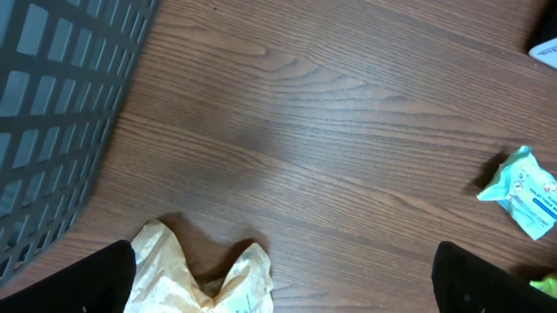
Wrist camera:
1. by how far is the grey basket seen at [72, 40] above or below the gripper axis in the wrist cam image
(in cm) Digits only. Positive means up.
6.0
2. Left or right: where is the green packet seen at [520, 188] relative to the jaws?
right
3. Which way must you shift to be aligned with the grey basket: left or right?
left
